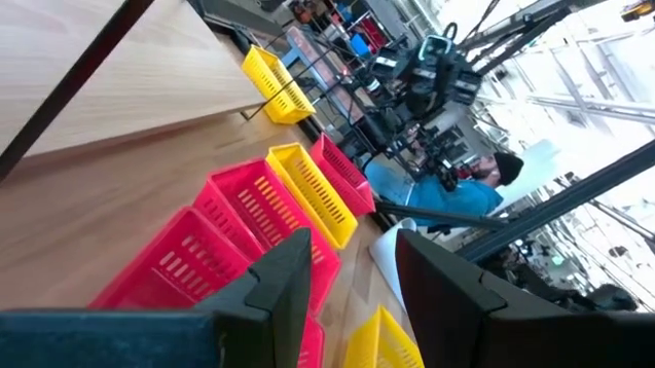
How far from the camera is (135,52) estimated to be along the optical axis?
1.088ft

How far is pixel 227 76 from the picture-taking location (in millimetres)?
478

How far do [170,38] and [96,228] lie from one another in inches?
10.87

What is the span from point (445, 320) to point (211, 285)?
227mm

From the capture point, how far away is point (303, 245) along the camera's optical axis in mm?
90

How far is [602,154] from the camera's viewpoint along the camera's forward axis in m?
3.142

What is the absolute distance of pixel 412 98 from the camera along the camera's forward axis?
1.983 feet

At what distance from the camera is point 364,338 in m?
0.367

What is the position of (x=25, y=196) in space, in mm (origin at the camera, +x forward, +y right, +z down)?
(209, -191, 8)

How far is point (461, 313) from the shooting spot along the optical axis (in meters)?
0.066

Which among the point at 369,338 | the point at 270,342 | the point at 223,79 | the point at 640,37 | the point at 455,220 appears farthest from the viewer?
the point at 640,37

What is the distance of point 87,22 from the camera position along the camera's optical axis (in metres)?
0.304

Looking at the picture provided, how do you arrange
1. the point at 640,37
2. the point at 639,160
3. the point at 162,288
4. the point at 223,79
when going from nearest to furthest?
the point at 162,288, the point at 223,79, the point at 639,160, the point at 640,37

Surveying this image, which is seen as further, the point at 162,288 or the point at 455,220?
the point at 455,220

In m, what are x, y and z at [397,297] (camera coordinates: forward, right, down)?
(0.629, 0.133, 0.216)

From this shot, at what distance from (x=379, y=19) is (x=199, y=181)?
313.1cm

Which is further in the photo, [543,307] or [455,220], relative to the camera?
[455,220]

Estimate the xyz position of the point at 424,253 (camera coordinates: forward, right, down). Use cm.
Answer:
(8.5, 2.5, 1.8)

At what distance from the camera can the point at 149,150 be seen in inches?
12.70

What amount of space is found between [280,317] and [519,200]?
360.4 cm

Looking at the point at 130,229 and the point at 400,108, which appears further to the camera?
the point at 400,108

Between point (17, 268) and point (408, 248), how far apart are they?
0.219m

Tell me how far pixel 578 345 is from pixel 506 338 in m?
0.014
